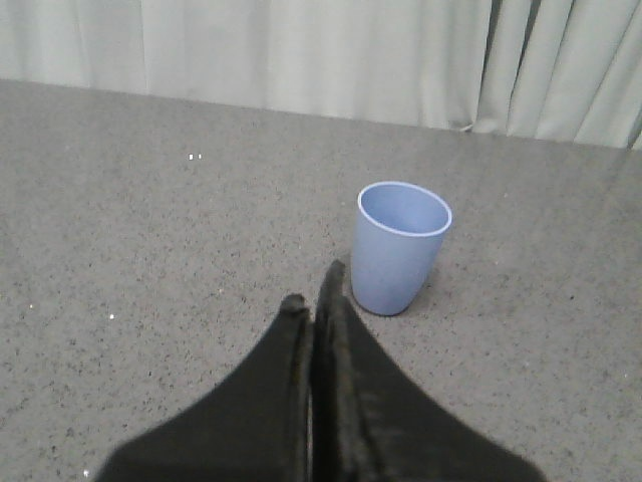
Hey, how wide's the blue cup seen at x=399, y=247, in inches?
2.7
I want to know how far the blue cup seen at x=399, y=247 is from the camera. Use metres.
0.382
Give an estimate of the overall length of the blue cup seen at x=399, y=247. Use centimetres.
11.9
